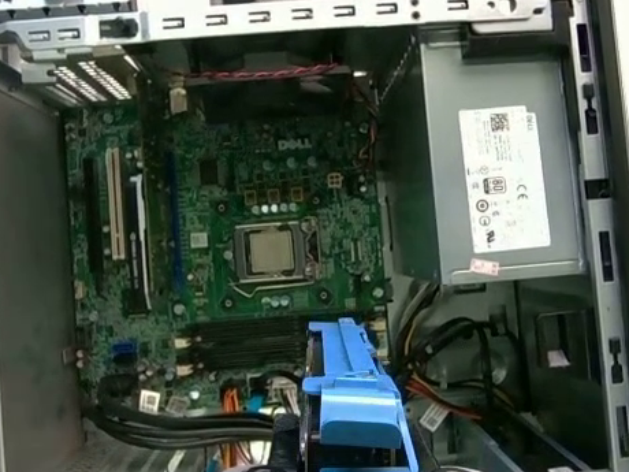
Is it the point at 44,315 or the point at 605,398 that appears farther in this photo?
the point at 44,315

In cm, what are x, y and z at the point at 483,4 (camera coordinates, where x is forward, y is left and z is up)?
(27.9, -8.8, 12.1)

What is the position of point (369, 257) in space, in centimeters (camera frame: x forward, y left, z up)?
(42.9, -4.4, -1.7)

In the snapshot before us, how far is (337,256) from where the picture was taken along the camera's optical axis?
42.8 cm

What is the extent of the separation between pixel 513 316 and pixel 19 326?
1.189ft

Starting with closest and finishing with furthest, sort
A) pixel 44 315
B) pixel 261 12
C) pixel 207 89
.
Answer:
1. pixel 261 12
2. pixel 207 89
3. pixel 44 315

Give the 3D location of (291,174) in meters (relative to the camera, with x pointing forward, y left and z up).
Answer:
(0.427, 0.018, 0.049)

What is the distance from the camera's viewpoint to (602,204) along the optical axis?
11.13 inches

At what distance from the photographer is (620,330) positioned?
0.281 m

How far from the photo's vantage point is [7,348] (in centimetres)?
32.6

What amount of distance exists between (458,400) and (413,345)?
5.5 cm

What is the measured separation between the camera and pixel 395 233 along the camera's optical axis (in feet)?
1.384

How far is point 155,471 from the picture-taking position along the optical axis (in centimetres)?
36.0

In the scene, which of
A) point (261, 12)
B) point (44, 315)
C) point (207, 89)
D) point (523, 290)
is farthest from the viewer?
point (523, 290)

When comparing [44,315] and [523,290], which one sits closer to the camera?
[44,315]

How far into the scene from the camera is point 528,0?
28.0 cm

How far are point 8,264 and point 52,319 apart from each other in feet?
0.232

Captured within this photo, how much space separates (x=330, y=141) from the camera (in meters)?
0.429

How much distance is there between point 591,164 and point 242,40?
19.5 centimetres

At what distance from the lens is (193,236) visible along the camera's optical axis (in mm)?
424

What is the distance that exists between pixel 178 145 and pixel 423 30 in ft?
0.716

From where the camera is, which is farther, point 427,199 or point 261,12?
point 427,199

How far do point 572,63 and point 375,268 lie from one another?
206 mm
